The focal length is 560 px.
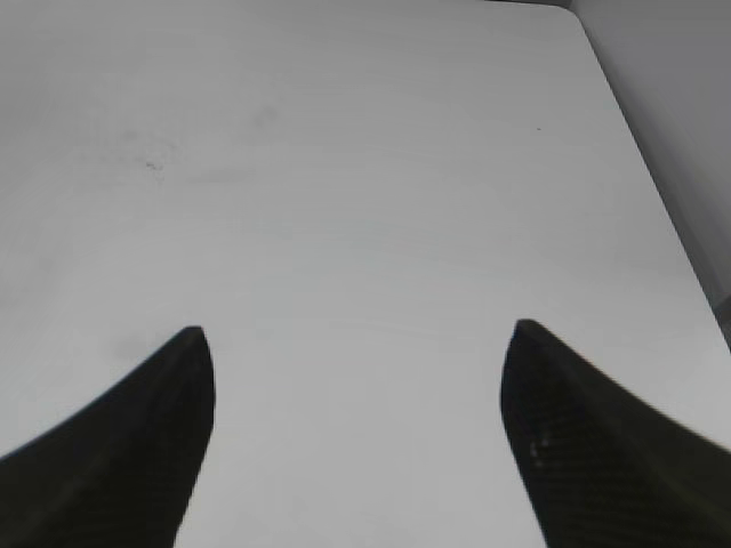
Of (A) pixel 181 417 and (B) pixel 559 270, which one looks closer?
(A) pixel 181 417

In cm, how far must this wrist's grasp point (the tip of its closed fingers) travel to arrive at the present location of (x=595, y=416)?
5.1

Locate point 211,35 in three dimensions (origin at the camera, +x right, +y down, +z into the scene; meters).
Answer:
(-0.148, -0.206, 0.534)

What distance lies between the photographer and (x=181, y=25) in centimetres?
54.0

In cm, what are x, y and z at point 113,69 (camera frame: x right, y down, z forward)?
(-22.2, -16.1, 49.3)

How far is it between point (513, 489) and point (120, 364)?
233mm

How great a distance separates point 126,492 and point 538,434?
69 millimetres

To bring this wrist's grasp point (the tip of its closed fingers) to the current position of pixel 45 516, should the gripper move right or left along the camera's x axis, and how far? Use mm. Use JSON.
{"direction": "left", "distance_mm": 33}

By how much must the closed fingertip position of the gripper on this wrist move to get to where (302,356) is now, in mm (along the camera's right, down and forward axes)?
(-39, 38, 222)

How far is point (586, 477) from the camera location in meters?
0.09

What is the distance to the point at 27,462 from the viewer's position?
0.235 feet

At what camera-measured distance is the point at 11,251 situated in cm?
37.1

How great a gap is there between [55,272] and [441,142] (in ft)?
0.99

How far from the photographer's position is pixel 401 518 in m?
0.29

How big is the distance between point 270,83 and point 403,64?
128mm

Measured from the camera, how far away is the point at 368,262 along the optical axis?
390 mm

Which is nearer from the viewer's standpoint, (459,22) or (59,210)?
(59,210)

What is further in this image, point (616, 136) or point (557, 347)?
point (616, 136)

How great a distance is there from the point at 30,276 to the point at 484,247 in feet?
1.00

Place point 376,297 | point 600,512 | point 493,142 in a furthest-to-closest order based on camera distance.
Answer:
point 493,142 → point 376,297 → point 600,512

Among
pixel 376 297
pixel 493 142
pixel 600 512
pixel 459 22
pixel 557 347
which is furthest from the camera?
pixel 459 22

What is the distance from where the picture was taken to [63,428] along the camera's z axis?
0.08 m

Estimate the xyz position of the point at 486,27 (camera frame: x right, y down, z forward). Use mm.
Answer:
(121, -232, 580)

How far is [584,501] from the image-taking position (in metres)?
0.09

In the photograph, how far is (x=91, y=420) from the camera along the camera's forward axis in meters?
0.08

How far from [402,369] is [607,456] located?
0.27 meters

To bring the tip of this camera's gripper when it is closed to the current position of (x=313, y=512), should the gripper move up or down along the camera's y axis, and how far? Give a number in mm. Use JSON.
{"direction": "down", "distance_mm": 108}
